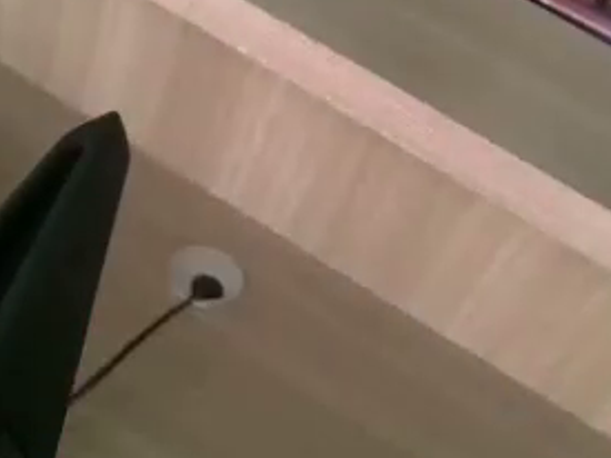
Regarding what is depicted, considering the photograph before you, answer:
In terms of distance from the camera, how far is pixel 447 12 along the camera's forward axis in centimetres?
34.9

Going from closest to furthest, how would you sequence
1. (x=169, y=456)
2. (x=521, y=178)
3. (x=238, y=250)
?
(x=521, y=178) → (x=169, y=456) → (x=238, y=250)

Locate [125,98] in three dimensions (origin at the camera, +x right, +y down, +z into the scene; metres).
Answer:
(-0.145, -0.105, 0.582)

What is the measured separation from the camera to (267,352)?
512 millimetres

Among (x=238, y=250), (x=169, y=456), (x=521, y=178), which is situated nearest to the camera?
(x=521, y=178)

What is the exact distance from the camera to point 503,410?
537mm

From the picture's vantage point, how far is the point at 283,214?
22.29 inches

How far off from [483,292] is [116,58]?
1.078 ft

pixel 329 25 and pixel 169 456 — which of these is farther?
pixel 169 456

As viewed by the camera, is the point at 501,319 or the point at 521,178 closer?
the point at 521,178

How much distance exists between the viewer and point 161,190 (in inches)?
22.97

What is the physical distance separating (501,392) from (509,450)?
45 mm

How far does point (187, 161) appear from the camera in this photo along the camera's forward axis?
0.587 meters

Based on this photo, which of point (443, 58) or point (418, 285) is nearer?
point (443, 58)

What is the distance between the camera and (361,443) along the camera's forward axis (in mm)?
486

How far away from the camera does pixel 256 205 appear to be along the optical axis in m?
0.577

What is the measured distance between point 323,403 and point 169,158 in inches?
9.28

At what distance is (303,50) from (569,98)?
0.130 metres

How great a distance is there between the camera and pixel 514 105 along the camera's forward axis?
0.303 m

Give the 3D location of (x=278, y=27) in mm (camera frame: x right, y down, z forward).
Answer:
(-12, -82, 288)

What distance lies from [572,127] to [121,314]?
32.0 centimetres

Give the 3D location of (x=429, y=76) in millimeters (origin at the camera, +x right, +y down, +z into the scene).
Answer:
(51, -64, 298)

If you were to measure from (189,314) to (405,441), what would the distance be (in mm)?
170
